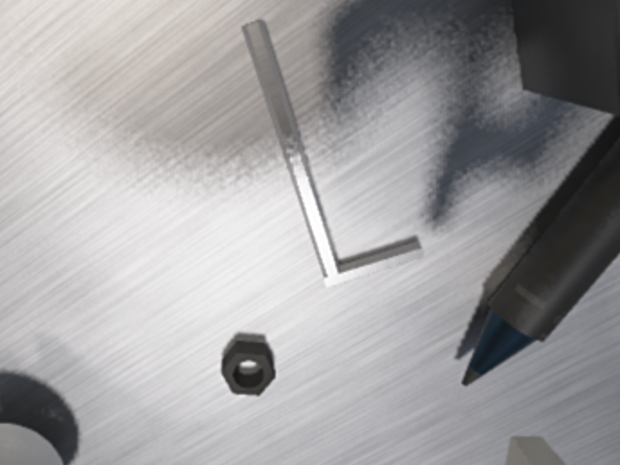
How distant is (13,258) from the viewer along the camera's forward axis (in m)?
0.146

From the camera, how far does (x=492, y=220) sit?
15.8 centimetres

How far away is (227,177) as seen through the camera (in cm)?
14.6

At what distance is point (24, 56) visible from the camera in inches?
5.13

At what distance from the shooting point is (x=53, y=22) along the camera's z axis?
129 millimetres

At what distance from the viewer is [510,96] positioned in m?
0.147

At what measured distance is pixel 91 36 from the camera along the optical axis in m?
0.131
